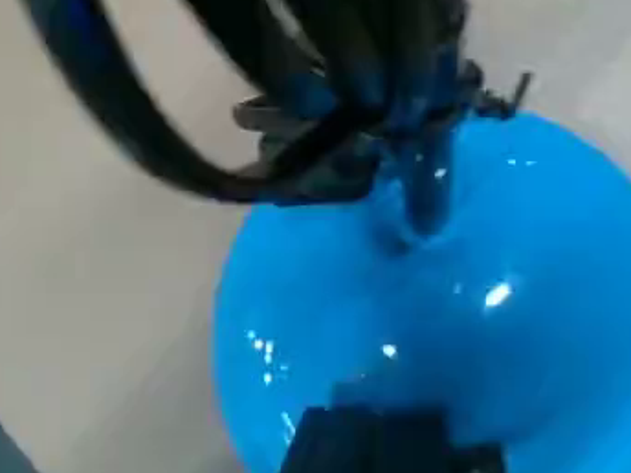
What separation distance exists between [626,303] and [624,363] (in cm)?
1.7

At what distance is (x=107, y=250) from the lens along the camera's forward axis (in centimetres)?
23.4

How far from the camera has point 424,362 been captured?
204 millimetres

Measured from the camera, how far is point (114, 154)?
0.780 feet

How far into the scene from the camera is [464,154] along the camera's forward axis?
7.99 inches

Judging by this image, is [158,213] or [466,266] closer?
[466,266]

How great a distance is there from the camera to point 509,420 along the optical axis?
0.196 m

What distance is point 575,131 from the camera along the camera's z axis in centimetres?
20.9

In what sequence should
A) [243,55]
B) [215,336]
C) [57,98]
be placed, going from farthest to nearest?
[57,98] → [215,336] → [243,55]

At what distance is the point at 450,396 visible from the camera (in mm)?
202

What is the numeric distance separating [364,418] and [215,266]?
103 mm

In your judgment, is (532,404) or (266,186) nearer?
(266,186)

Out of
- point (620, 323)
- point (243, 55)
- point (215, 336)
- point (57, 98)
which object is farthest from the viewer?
point (57, 98)

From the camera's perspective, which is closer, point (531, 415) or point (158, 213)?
point (531, 415)

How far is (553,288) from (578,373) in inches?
0.97

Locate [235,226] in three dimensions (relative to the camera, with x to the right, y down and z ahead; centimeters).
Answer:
(-2.4, -0.3, 22.7)

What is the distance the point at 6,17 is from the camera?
0.252 meters

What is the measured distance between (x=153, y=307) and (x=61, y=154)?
0.059m

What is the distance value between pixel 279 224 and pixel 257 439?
2.44 inches

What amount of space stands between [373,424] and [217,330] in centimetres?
9.0

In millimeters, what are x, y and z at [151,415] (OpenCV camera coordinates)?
(-49, 54, 224)

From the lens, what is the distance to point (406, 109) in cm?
8.7

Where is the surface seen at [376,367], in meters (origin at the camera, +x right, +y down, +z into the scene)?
(0.018, 0.038, 0.206)
